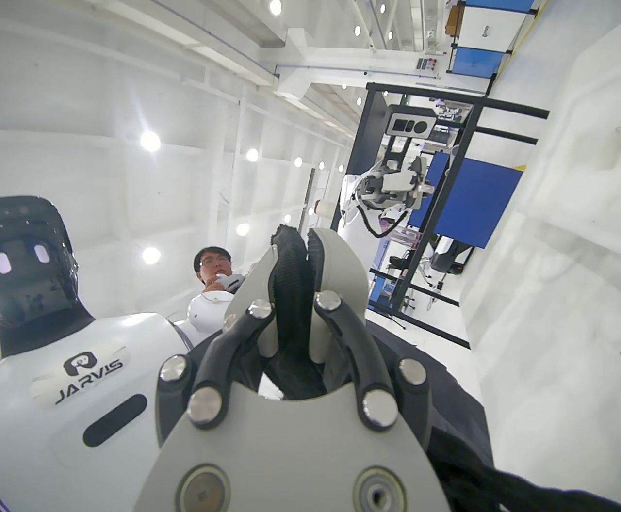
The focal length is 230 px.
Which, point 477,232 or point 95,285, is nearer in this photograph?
point 477,232

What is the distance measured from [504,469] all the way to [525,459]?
3.7 cm

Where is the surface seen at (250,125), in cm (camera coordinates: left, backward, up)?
(111.0, -483.1, 249.4)

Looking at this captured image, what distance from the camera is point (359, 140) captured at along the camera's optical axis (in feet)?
2.637

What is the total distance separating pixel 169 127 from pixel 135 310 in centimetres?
317.4

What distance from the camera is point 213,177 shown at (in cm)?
455.8

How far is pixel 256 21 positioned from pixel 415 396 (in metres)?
5.128

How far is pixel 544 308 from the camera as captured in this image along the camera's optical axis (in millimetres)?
290

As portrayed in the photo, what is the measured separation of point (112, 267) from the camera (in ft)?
11.413

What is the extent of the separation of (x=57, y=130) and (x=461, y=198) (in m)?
4.461

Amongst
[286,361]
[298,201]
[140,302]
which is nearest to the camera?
[286,361]

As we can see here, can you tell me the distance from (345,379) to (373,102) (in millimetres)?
927

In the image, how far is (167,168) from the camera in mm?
3903

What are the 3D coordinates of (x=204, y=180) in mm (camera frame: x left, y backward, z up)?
(1927, -4505, 1243)

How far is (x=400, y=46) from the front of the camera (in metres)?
5.251

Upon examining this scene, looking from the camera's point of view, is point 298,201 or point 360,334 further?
point 298,201

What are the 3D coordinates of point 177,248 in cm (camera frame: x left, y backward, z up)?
(237.9, -437.7, -8.3)

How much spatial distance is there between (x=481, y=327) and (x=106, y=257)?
442.1 centimetres

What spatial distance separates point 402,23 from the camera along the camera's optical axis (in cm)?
475.5

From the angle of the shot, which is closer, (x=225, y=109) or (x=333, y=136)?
(x=225, y=109)

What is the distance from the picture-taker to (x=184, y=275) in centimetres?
461.0

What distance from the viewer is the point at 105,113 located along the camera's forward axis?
10.043 feet

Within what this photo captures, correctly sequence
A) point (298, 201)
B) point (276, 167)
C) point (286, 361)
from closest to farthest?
point (286, 361), point (276, 167), point (298, 201)
